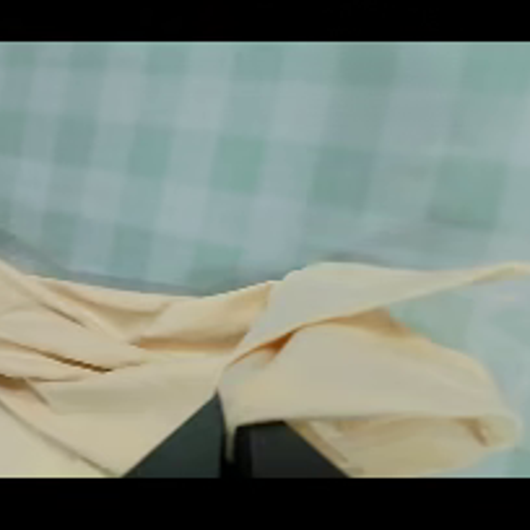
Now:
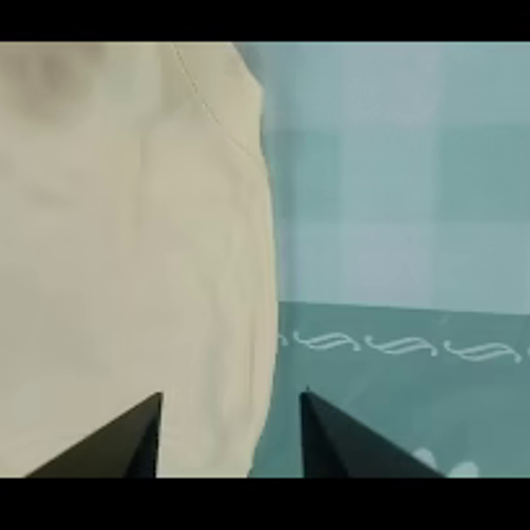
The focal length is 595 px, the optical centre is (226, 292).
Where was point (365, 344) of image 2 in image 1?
out of view
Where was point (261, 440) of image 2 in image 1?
out of view
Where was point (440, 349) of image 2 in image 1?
out of view
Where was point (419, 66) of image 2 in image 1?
out of view
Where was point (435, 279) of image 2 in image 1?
out of view
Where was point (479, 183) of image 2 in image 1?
out of view
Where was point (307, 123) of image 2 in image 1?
out of view
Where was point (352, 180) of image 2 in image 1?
out of view
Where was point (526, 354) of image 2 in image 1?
out of view
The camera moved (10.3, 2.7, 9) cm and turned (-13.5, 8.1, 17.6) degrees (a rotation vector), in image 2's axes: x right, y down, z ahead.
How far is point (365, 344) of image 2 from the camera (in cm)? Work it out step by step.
Same point in image 1: out of view, so can't triangulate
Depth by eye ≈ 29.4 cm
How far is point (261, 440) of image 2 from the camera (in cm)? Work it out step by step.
Same point in image 1: out of view, so can't triangulate
Depth by eye ≈ 33.1 cm
